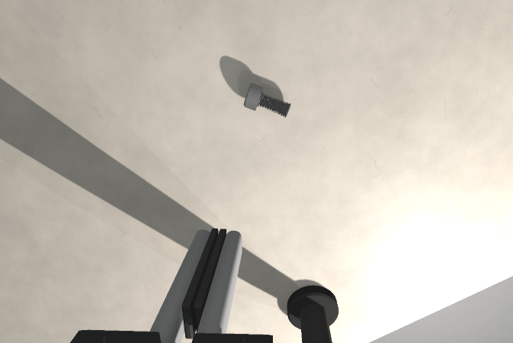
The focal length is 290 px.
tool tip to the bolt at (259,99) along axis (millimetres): 292
